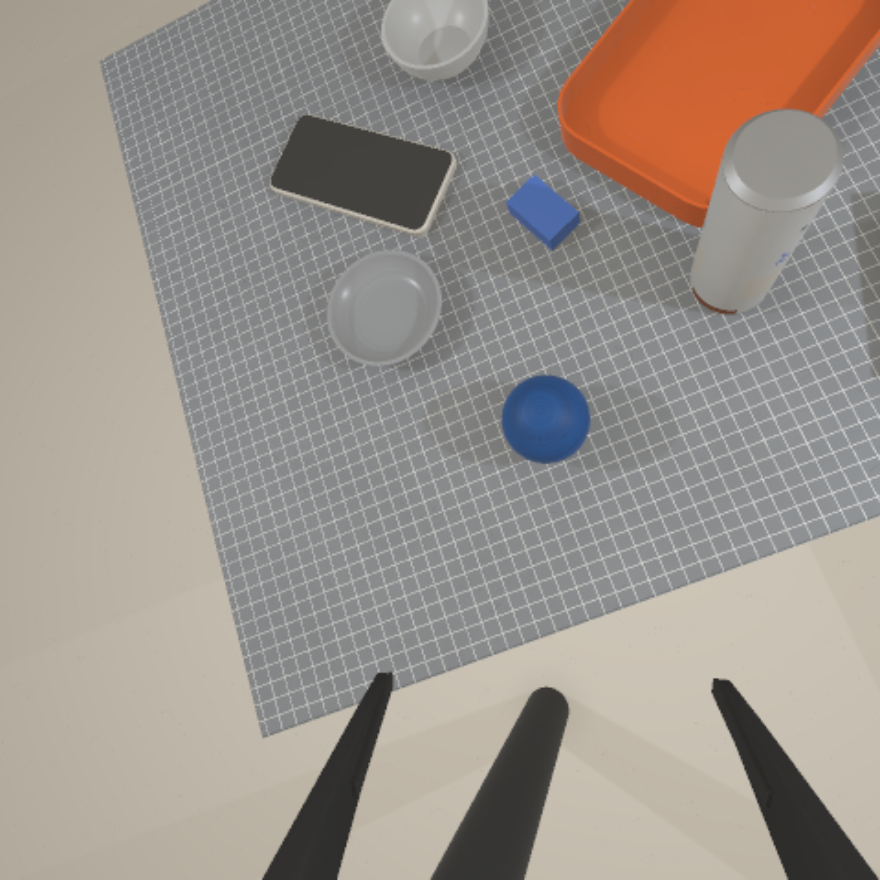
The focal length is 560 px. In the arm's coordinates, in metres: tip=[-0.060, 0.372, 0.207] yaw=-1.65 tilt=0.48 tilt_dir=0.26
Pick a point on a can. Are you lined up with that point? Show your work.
Can: at (763, 206)
Where the gripper would land: (589, 597)
Offset right in the picture ≈ 0.088 m
Offset up in the picture ≈ 0.193 m
Picture right, in the arm's axes = (cos(yaw), sin(yaw)) = (cos(-1.65), sin(-1.65)) = (-0.079, -0.997)
Picture up, in the arm's axes = (-sin(yaw), cos(yaw)) = (0.997, -0.079)
Move = offset right · picture right + offset up · picture up = 0.088 · (-0.079, -0.997) + 0.193 · (0.997, -0.079) = (0.185, -0.103) m
New position = tip + move = (-0.060, 0.372) + (0.185, -0.103) = (0.125, 0.269) m
Length of the move = √(0.185² + (-0.103)²) = 0.212 m
Lined up (within 0.02 m)? 0.212 ≥ 0.02, so no
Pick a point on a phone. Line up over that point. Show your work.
Phone: at (363, 175)
Where the gripper would land: (589, 597)
Offset right in the picture ≈ -0.175 m
Offset up in the picture ≈ 0.322 m
Picture right, in the arm's axes = (cos(yaw), sin(yaw)) = (cos(-1.65), sin(-1.65)) = (-0.079, -0.997)
Picture up, in the arm's axes = (-sin(yaw), cos(yaw)) = (0.997, -0.079)
Move = offset right · picture right + offset up · picture up = -0.175 · (-0.079, -0.997) + 0.322 · (0.997, -0.079) = (0.335, 0.149) m
New position = tip + move = (-0.060, 0.372) + (0.335, 0.149) = (0.275, 0.521) m
Length of the move = √(0.335² + 0.149²) = 0.367 m
Lined up already (within 0.02 m)? 0.367 ≥ 0.02, so no
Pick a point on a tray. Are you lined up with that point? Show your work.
Tray: at (706, 85)
Where the gripper would land: (589, 597)
Offset right in the picture ≈ 0.089 m
Offset up in the picture ≈ 0.368 m
Picture right, in the arm's axes = (cos(yaw), sin(yaw)) = (cos(-1.65), sin(-1.65)) = (-0.079, -0.997)
Picture up, in the arm's axes = (-sin(yaw), cos(yaw)) = (0.997, -0.079)
Move = offset right · picture right + offset up · picture up = 0.089 · (-0.079, -0.997) + 0.368 · (0.997, -0.079) = (0.360, -0.118) m
New position = tip + move = (-0.060, 0.372) + (0.360, -0.118) = (0.300, 0.254) m
Length of the move = √(0.360² + (-0.118)²) = 0.379 m
Lined up (within 0.02 m)? 0.379 ≥ 0.02, so no
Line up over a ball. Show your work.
Ball: at (545, 418)
Where the gripper would land: (589, 597)
Offset right in the picture ≈ -0.023 m
Offset up in the picture ≈ 0.110 m
Picture right, in the arm's axes = (cos(yaw), sin(yaw)) = (cos(-1.65), sin(-1.65)) = (-0.079, -0.997)
Picture up, in the arm's axes = (-sin(yaw), cos(yaw)) = (0.997, -0.079)
Move = offset right · picture right + offset up · picture up = -0.023 · (-0.079, -0.997) + 0.110 · (0.997, -0.079) = (0.111, 0.014) m
New position = tip + move = (-0.060, 0.372) + (0.111, 0.014) = (0.051, 0.386) m
Length of the move = √(0.111² + 0.014²) = 0.112 m
Lined up already (within 0.02 m)? 0.112 ≥ 0.02, so no
